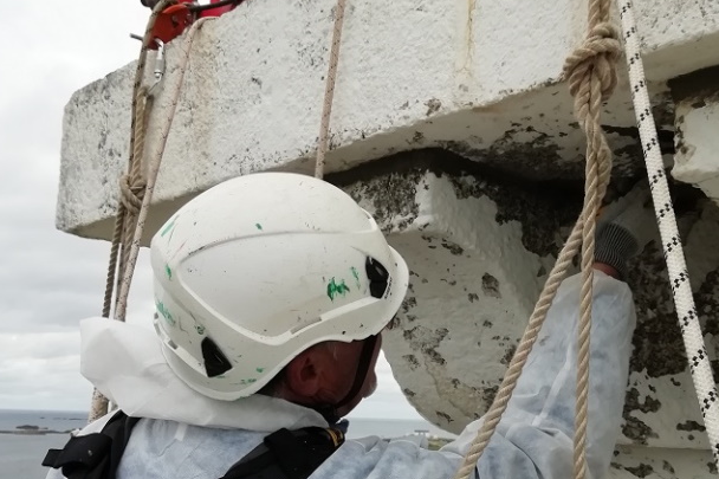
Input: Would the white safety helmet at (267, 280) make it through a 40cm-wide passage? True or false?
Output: True.
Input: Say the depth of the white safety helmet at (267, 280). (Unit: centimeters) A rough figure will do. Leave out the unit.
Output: 110
